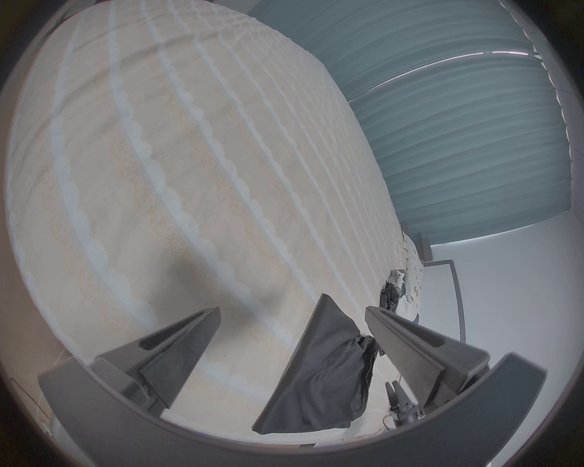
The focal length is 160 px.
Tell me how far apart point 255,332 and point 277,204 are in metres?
0.160

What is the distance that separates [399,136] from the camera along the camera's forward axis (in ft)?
3.521

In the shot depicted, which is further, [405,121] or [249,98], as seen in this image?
[405,121]

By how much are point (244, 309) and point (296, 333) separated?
0.298ft

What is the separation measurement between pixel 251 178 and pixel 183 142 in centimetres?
8.8

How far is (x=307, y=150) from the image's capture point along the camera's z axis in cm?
29.9

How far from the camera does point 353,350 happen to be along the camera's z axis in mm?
248

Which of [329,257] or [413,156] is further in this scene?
[413,156]

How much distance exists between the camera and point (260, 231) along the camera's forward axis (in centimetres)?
18.5

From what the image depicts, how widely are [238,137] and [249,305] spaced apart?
0.206 metres

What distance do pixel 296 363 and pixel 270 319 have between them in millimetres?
77

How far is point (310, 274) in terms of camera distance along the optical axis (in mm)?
236

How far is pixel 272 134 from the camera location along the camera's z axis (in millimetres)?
229

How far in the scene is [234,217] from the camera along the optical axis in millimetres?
163

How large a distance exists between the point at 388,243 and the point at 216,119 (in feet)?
2.711

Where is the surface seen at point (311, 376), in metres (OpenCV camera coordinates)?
(0.028, 0.205, 0.177)

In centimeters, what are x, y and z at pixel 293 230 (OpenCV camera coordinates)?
(0.3, -0.5, 22.6)

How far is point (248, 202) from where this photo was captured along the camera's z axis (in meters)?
0.179

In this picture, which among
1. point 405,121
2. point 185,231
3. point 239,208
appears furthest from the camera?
point 405,121

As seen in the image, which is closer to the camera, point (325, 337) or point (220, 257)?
point (220, 257)

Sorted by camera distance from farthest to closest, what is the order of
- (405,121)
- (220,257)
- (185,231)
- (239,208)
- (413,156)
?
(413,156) → (405,121) → (239,208) → (220,257) → (185,231)

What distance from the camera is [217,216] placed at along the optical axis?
0.149m

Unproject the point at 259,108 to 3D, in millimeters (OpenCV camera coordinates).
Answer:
(-53, -208, 218)
